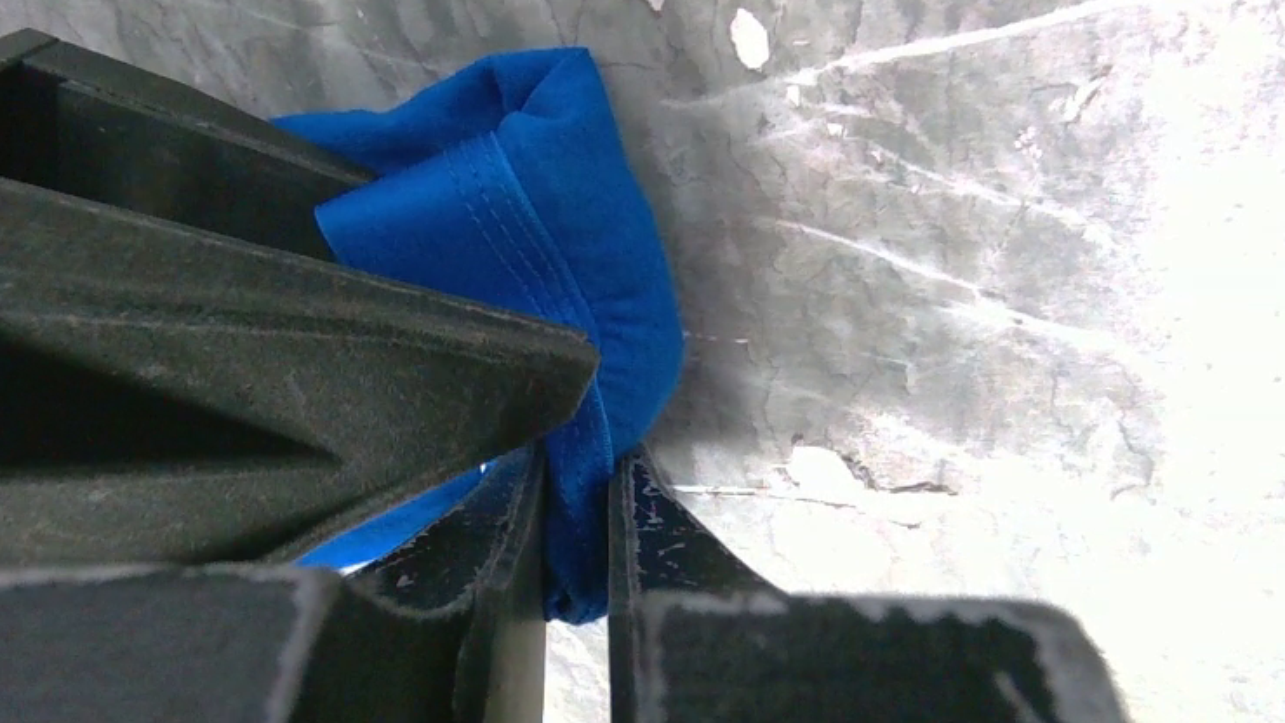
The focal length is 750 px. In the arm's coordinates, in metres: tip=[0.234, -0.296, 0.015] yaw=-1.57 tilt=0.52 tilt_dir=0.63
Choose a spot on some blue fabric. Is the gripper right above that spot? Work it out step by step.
Blue fabric: at (501, 216)
Where the gripper would land: (603, 424)
Error right in the image ≈ -0.007 m
Error up in the image ≈ 0.050 m
Image right, in the arm's axes = (cos(yaw), sin(yaw)) = (cos(-1.57), sin(-1.57)) = (0.001, -1.000)
Image up, in the arm's axes = (-sin(yaw), cos(yaw)) = (1.000, 0.001)
Move = error right × image right + error up × image up = -0.007 × (0.001, -1.000) + 0.050 × (1.000, 0.001) = (0.050, 0.007) m
New position = tip + move = (0.234, -0.296) + (0.050, 0.007) = (0.284, -0.289) m
Length of the move = √(0.050² + 0.007²) = 0.050 m
Lined up (within 0.02 m)? 0.050 ≥ 0.02, so no
